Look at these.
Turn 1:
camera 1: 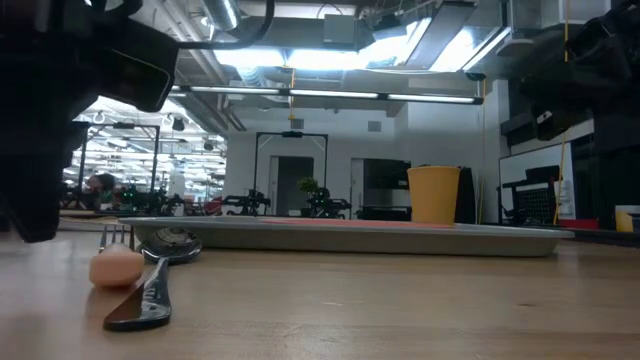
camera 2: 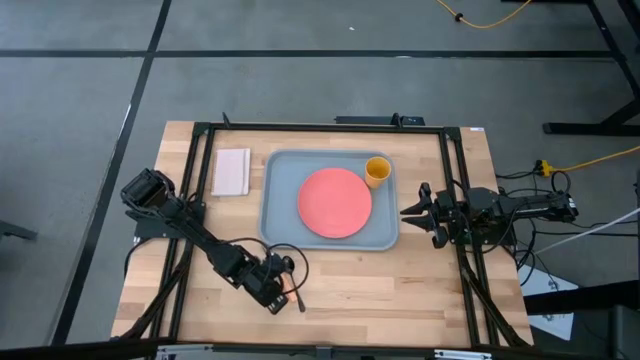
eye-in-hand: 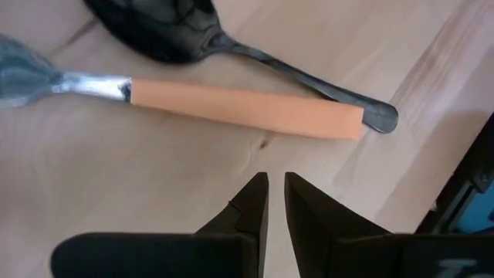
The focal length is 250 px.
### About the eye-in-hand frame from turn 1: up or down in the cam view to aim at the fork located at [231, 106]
up

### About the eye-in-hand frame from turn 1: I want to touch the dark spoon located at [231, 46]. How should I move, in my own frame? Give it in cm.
left 1.8, up 5.7, forward 2.2

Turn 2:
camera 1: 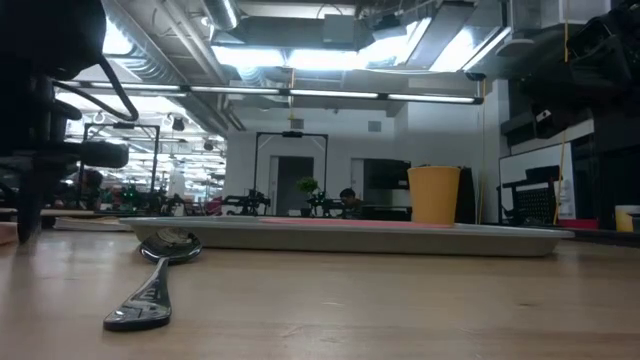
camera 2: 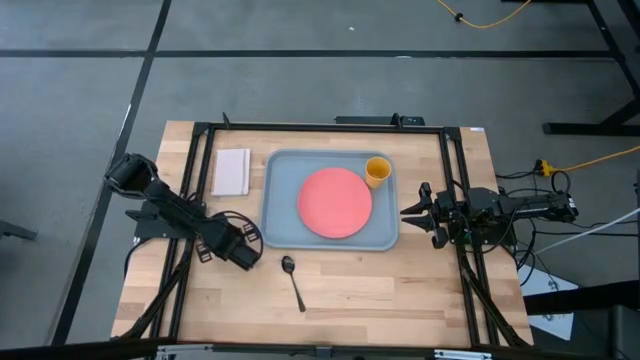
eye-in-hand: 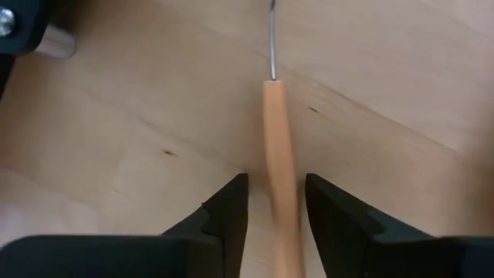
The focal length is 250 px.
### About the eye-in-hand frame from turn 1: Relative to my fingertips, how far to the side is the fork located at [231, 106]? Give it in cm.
left 1.8

